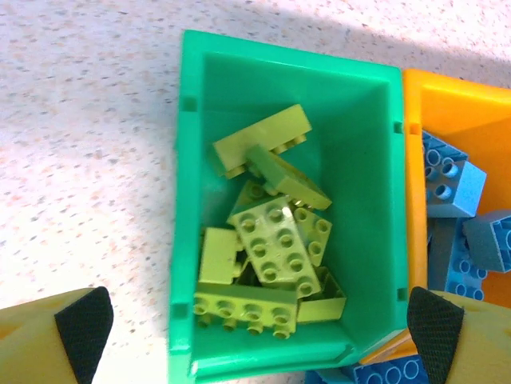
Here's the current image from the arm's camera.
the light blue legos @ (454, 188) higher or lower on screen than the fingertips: Higher.
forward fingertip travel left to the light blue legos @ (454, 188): 11 centimeters.
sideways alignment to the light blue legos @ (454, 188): Right by 12 centimeters.
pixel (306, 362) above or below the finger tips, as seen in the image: Below.
